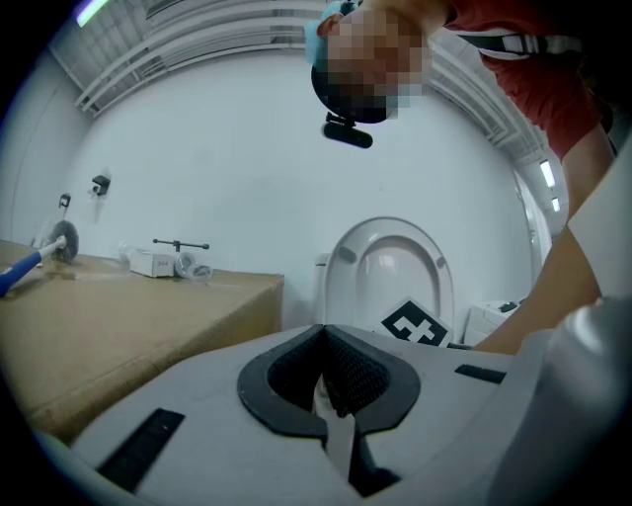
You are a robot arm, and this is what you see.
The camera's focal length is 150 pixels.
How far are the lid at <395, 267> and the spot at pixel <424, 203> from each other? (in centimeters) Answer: Best guess: 54.8 cm.
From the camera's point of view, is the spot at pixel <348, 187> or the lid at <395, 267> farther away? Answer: That's the spot at pixel <348, 187>.
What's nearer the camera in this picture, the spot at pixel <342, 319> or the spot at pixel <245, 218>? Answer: It looks like the spot at pixel <342, 319> is nearer.
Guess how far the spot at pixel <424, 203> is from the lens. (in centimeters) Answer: Around 64.3 cm.
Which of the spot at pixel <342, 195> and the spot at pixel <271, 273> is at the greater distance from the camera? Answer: The farther one is the spot at pixel <342, 195>.
